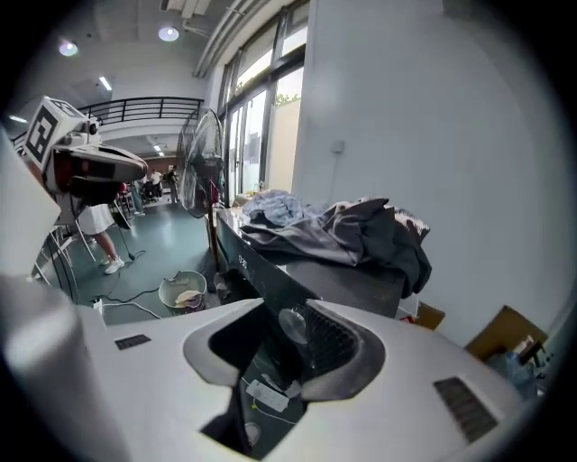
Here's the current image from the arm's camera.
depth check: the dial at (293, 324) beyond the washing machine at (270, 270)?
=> No.
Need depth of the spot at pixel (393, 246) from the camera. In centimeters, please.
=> 21.4 centimeters.
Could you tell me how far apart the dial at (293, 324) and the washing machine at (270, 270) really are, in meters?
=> Best guess: 0.093 meters.
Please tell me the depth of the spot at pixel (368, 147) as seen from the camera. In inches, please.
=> Maybe 25.3 inches.
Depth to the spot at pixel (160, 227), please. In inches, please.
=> Roughly 81.2 inches.
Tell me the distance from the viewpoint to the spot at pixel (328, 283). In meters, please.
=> The spot at pixel (328, 283) sits about 0.183 meters away.
